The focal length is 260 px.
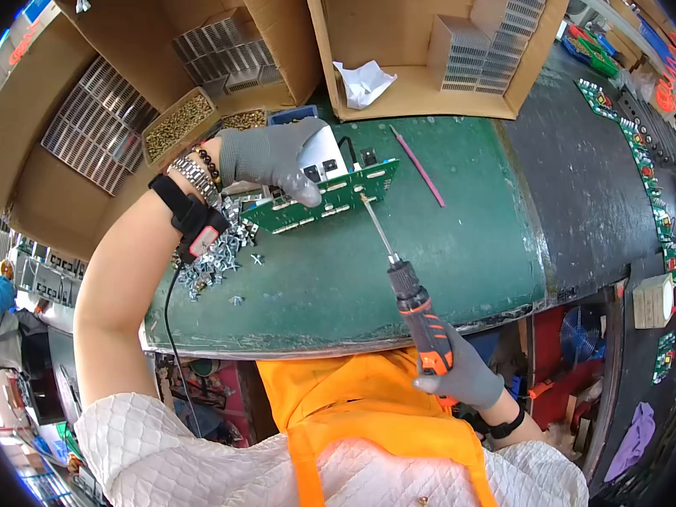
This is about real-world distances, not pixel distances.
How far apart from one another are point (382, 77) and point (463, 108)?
0.613 ft

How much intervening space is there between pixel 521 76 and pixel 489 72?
0.077 metres

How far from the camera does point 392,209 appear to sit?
423 mm

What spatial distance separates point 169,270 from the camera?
439 millimetres

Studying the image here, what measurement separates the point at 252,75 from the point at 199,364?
77.4cm

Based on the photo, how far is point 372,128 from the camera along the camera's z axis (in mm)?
457

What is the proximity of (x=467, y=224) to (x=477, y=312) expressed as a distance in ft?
0.490

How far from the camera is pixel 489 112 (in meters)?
0.437

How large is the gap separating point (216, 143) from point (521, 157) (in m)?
0.544

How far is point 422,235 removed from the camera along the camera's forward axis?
16.11 inches

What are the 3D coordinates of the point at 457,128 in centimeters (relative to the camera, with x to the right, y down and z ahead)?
(24.2, -25.1, 44.0)

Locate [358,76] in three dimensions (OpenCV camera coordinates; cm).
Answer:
(4.4, -38.9, 47.5)

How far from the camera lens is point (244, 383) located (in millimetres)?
778

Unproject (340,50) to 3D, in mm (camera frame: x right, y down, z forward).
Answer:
(2, -452, 448)

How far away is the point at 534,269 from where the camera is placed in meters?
0.367

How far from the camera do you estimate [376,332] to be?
0.384 meters

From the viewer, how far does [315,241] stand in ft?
1.403

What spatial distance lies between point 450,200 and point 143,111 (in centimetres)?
77.4
